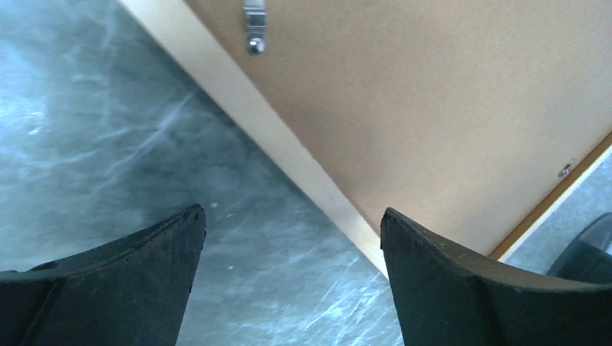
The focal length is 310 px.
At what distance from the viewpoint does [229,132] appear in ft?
0.472

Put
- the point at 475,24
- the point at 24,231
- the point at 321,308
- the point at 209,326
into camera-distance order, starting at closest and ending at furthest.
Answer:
the point at 24,231 → the point at 475,24 → the point at 209,326 → the point at 321,308

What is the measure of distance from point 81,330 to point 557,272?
0.586m

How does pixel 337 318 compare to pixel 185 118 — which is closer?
pixel 185 118

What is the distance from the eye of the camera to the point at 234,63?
11.3 centimetres

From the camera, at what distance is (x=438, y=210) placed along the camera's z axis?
231 millimetres

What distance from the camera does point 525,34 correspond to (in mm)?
191

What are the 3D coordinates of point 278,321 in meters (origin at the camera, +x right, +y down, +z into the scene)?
(-0.019, 0.103, 0.219)

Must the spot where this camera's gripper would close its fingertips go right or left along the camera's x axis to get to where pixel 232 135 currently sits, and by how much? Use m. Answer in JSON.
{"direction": "left", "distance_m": 0.028}

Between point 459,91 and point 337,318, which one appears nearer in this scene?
point 459,91

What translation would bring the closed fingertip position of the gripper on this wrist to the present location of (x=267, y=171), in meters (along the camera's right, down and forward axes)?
(-0.013, -0.019, 0.013)

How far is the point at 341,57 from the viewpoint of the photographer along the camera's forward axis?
14.2 centimetres

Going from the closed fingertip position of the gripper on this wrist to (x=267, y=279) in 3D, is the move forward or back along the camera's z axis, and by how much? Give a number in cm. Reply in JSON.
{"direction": "forward", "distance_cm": 4.7}

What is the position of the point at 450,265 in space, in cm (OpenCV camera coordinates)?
(3.7, 2.3, 7.9)

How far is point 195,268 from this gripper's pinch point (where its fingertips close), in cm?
5.0

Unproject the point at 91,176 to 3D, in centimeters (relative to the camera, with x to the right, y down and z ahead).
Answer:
(-8.7, 0.0, 12.5)

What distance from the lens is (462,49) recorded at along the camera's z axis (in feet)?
0.567

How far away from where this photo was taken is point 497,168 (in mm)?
244

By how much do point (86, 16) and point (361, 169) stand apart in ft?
0.454

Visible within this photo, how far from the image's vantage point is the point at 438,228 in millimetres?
243

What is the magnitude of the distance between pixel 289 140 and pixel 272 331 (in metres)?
0.152

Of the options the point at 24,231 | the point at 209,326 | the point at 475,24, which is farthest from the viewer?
the point at 209,326

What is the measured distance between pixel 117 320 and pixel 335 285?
0.174m

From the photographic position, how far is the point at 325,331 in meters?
0.253

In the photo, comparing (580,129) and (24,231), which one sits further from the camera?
(580,129)

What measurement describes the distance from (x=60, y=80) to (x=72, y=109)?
0.034 feet

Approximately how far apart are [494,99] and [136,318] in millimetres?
229
